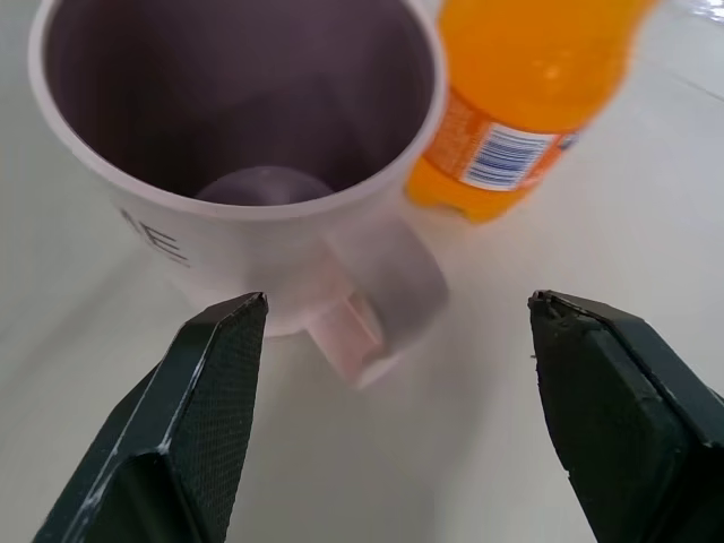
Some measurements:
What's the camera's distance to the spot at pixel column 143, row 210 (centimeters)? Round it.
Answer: ~8 centimeters.
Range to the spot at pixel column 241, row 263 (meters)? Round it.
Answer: ~0.10 meters.
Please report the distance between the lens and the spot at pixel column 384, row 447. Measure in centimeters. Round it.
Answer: ~14 centimeters.
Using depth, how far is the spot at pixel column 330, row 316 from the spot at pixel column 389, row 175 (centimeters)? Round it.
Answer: ~6 centimeters.
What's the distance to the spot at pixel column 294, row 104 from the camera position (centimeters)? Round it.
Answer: ~14 centimeters.
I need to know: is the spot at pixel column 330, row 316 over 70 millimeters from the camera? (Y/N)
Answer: Y.
